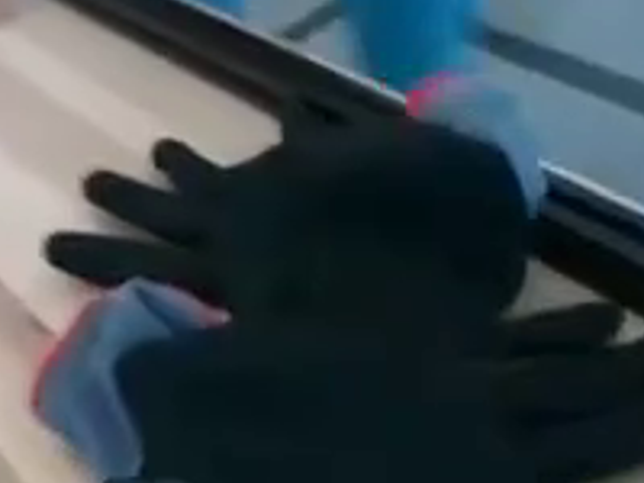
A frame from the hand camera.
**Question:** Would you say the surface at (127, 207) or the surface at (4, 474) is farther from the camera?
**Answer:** the surface at (127, 207)

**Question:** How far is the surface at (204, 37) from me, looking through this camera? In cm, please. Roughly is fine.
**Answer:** 50 cm

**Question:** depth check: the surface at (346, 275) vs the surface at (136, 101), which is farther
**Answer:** the surface at (136, 101)

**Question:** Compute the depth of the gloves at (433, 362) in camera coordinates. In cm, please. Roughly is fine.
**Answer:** 31 cm

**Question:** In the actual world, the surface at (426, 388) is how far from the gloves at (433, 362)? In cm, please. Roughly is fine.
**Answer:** 1 cm

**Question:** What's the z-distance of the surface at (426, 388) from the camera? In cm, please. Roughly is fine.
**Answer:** 30 cm

